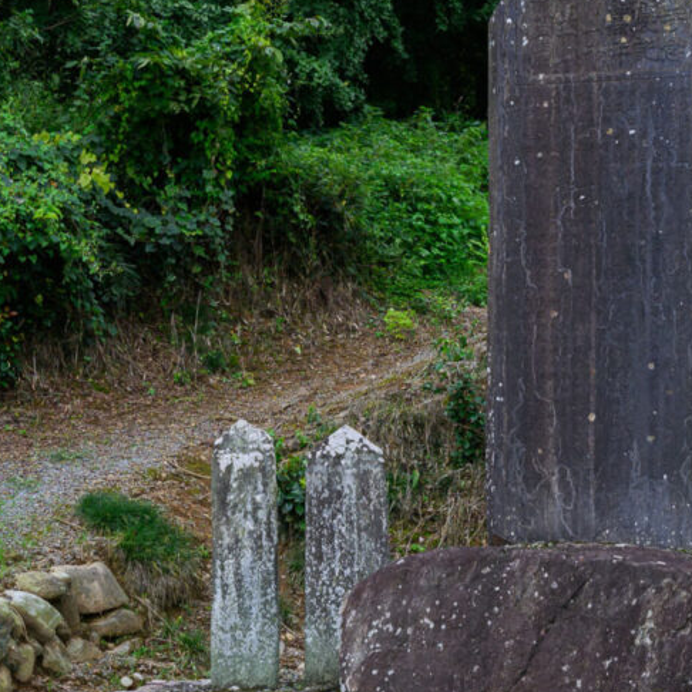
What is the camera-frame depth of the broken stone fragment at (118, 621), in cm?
729.3
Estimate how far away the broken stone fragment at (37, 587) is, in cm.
698.0
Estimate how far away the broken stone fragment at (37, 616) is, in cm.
673.0
